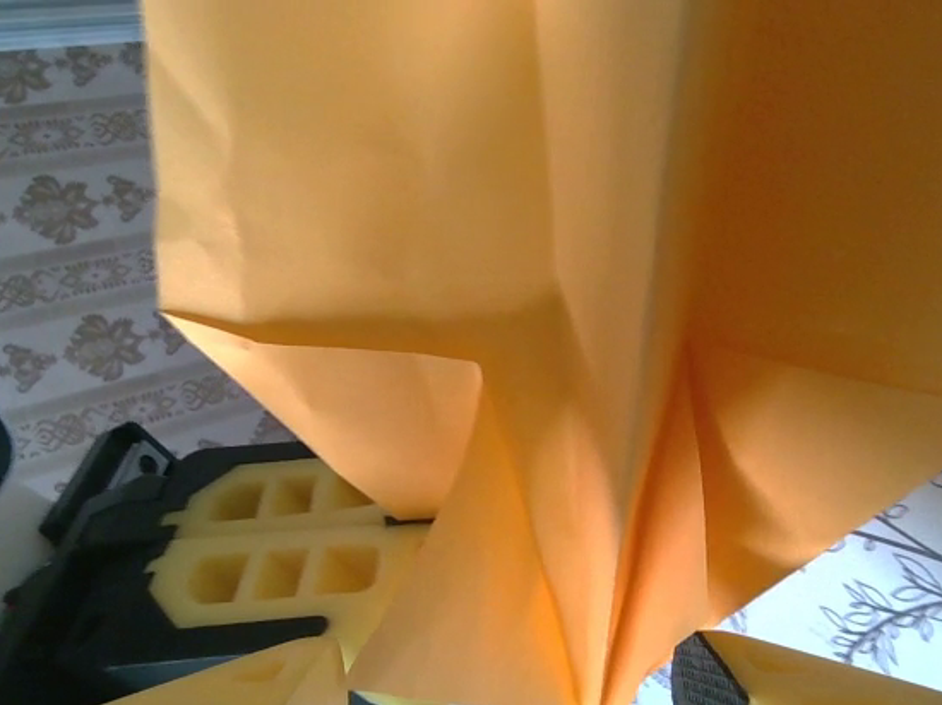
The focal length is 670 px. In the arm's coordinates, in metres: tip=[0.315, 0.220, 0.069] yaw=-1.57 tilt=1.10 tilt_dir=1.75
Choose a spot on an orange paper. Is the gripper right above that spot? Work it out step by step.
Orange paper: at (485, 230)
Going straight down, the gripper lands at: (601, 624)
Gap right in the image ≈ -0.022 m
Gap up in the image ≈ 0.054 m
Image right, in the arm's axes = (cos(yaw), sin(yaw)) = (cos(-1.57), sin(-1.57)) = (0.001, -1.000)
Image up, in the arm's axes = (-sin(yaw), cos(yaw)) = (1.000, 0.001)
Move = gap right * image right + gap up * image up = -0.022 * (0.001, -1.000) + 0.054 * (1.000, 0.001) = (0.054, 0.022) m
Goal = tip + move = (0.315, 0.220) + (0.054, 0.022) = (0.369, 0.242) m
Length of the move = sqrt(0.054^2 + 0.022^2) = 0.058 m
Lined up (within 0.02 m)? 0.058 >= 0.02, so no
